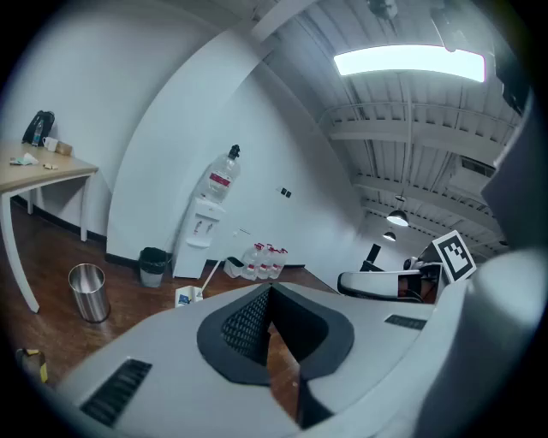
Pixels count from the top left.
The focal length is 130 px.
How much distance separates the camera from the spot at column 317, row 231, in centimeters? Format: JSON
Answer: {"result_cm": 300.7}
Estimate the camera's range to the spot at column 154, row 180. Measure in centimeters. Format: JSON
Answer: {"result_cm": 79.6}
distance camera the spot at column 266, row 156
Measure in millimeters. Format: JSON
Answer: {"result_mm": 1595}
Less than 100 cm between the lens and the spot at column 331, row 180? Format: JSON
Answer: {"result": false}
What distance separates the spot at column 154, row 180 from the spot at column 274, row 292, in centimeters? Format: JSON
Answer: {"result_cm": 121.3}
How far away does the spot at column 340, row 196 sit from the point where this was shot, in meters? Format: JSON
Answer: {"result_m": 3.215}
